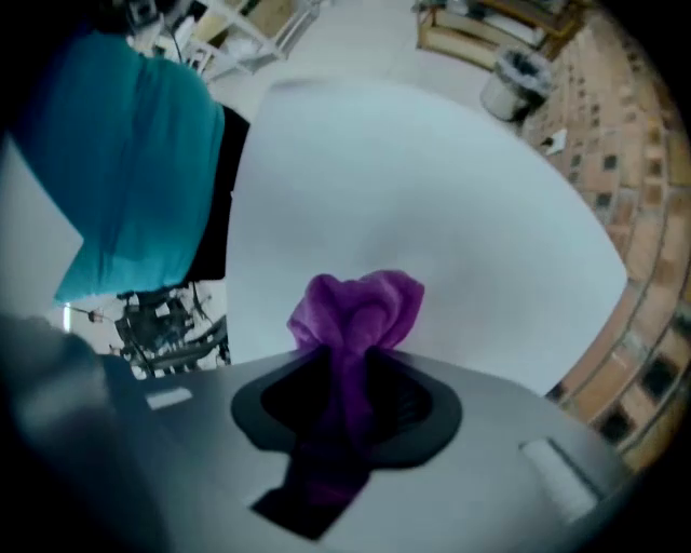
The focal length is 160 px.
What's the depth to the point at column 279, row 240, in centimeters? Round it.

21 centimeters

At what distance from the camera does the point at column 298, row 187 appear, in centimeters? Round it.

18 centimeters

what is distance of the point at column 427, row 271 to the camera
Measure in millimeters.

160 millimeters

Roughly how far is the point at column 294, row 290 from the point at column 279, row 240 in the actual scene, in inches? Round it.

3 inches

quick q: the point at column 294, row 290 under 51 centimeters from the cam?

yes

